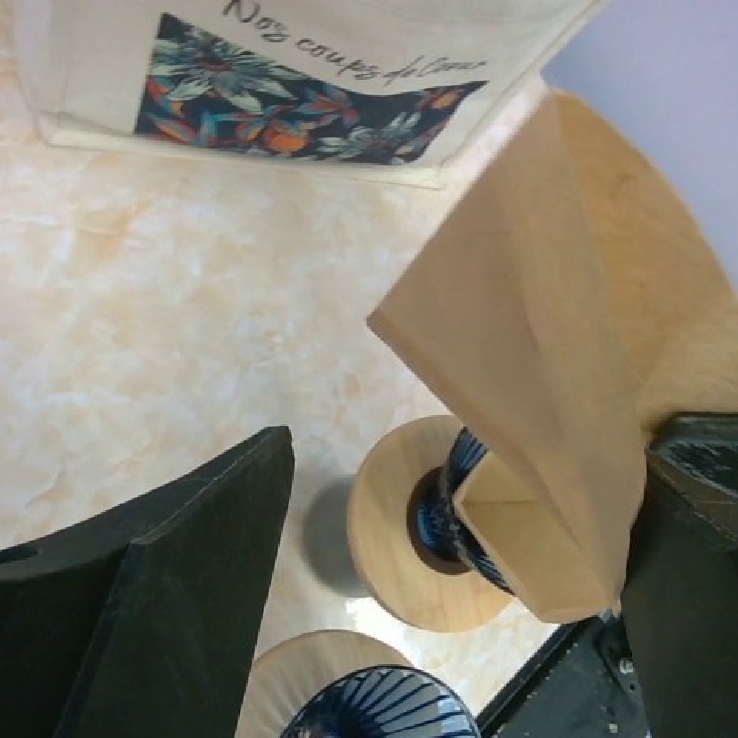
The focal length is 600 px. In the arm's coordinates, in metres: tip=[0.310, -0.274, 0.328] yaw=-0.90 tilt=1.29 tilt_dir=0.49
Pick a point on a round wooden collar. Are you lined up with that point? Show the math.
Round wooden collar: pixel (426, 598)
Spot straight below the gripper: (440, 447)
Error right in the image ~ 0.094 m (measured in the arm's xy plane; from this camera angle, the point appears left of the landing spot)
Error up in the image ~ -0.035 m
Image right, in the arm's axes = (cos(yaw), sin(yaw)) = (cos(-0.90), sin(-0.90)) = (0.622, -0.783)
Image up, in the arm's axes = (-sin(yaw), cos(yaw)) = (0.783, 0.622)
Move = error right * image right + error up * image up = 0.094 * (0.622, -0.783) + (-0.035) * (0.783, 0.622) = (0.031, -0.095) m
Target = tip + move = (0.310, -0.274) + (0.031, -0.095) = (0.341, -0.369) m
Distance to move = sqrt(0.031**2 + (-0.095)**2) = 0.100 m
Lined up (within 0.02 m)? 0.100 >= 0.02, so no
